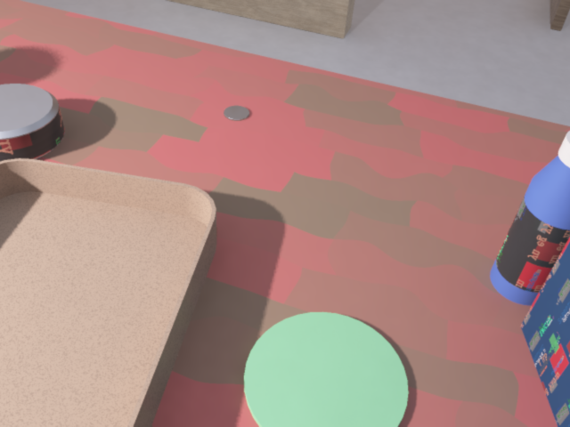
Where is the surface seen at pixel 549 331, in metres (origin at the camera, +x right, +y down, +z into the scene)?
(0.168, 0.075, 0.361)

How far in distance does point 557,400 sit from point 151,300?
26.9 centimetres

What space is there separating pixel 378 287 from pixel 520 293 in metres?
0.102

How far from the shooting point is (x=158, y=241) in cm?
43.8

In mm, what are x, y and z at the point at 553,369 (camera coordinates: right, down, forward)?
(168, 98, 354)

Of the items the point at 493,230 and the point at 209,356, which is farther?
the point at 493,230

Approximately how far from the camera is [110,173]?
445 mm

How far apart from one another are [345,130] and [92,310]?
0.301 meters

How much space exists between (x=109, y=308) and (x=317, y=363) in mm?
144

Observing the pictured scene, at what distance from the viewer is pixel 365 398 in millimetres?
349

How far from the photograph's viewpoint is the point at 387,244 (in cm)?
45.5

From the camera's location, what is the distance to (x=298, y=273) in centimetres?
42.7

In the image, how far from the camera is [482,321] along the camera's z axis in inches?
15.88

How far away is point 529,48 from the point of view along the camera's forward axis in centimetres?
223.8

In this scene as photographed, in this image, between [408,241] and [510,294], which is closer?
[510,294]

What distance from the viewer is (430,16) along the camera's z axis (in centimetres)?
240.3
